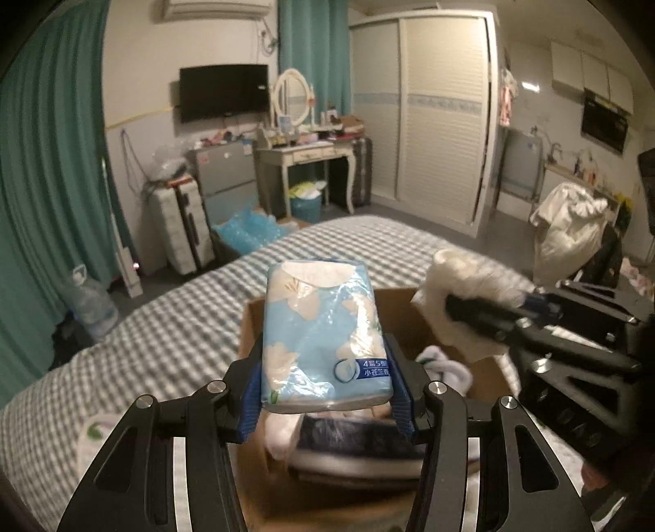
Q1. Looking at the picture, what's the actual width of the blue floral tissue pack near (324, 357)? [centimetres]
A1. Something like 4.8 centimeters.

Q2. Say which is nearer to the lens: the grey checked cover near (180, 342) or the white wardrobe near (424, 71).
A2. I'd say the grey checked cover.

